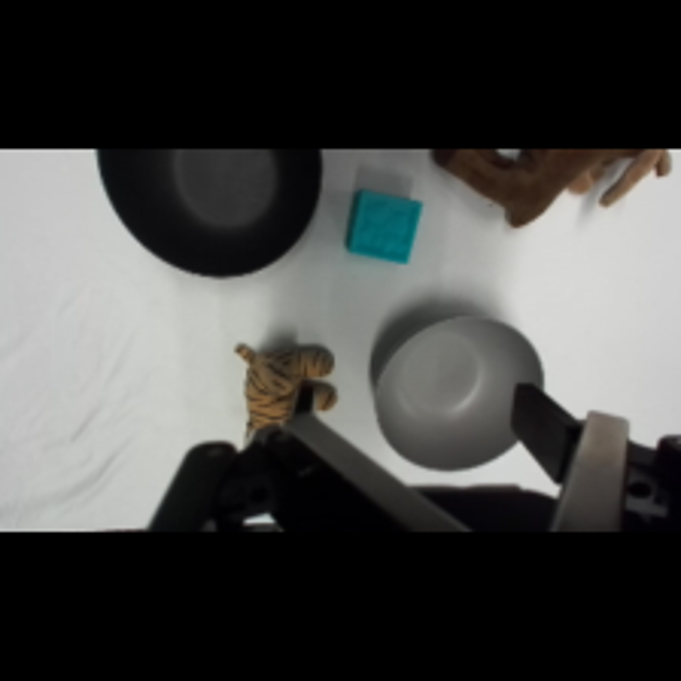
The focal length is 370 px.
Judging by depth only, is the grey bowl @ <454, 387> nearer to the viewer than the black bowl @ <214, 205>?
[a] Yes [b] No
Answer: b
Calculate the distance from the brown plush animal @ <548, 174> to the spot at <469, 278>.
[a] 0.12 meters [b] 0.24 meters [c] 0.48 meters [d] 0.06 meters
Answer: a
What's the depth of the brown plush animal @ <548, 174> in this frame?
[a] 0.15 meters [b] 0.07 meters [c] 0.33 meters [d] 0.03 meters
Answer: c
